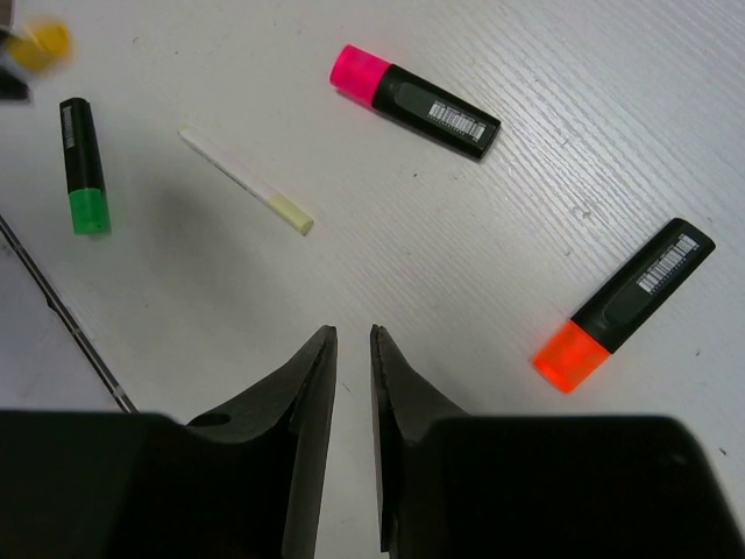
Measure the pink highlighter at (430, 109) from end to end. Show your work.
Real size ≈ 10.6 cm
Edges: (335, 62), (492, 141)
Size in pixels = √((492 - 335)² + (141 - 62)²) = 176 px
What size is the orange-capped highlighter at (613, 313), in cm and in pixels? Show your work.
Real size ≈ 10.5 cm
Edges: (548, 379), (698, 229)
Size in pixels = √((698 - 548)² + (379 - 229)²) = 212 px
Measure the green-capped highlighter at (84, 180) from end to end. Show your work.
Real size ≈ 10.6 cm
Edges: (73, 98), (92, 233)
Size in pixels = √((92 - 73)² + (233 - 98)²) = 136 px
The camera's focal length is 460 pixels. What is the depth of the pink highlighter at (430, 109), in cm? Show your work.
Distance = focal length × real size / size in pixels = 460 × 10.6 / 176 = 27.7 cm
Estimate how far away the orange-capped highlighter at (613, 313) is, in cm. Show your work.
Distance = focal length × real size / size in pixels = 460 × 10.5 / 212 = 22.8 cm
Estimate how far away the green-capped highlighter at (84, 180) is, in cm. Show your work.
Distance = focal length × real size / size in pixels = 460 × 10.6 / 136 = 35.9 cm
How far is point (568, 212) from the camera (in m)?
0.250
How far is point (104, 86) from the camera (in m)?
0.352
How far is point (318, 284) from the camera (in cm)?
30.2
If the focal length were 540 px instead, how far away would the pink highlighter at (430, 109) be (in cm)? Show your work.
Distance = focal length × real size / size in pixels = 540 × 10.6 / 176 = 32.5 cm
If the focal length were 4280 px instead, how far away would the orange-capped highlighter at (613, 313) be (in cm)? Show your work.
Distance = focal length × real size / size in pixels = 4280 × 10.5 / 212 = 212.0 cm
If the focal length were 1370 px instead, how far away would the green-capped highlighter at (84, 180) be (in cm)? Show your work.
Distance = focal length × real size / size in pixels = 1370 × 10.6 / 136 = 106.8 cm
